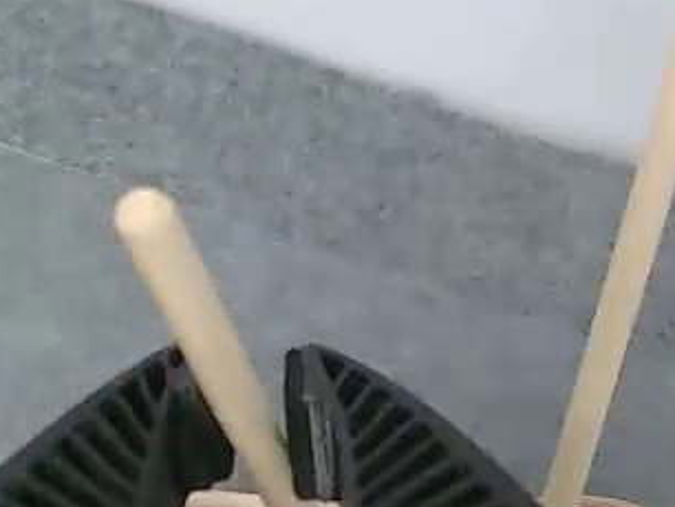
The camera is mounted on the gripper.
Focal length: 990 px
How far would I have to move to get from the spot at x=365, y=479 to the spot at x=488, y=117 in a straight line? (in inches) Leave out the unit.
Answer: 14.4
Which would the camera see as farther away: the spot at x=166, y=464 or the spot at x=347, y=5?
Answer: spot at x=347, y=5
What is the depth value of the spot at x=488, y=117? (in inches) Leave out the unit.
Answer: 17.8
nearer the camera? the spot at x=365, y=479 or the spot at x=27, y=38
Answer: spot at x=365, y=479
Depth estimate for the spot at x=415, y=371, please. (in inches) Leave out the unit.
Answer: 15.1
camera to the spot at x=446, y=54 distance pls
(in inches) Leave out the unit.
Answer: 16.8
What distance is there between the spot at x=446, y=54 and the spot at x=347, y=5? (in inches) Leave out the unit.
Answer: 1.9
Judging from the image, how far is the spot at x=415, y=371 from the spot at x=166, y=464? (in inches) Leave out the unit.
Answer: 11.0
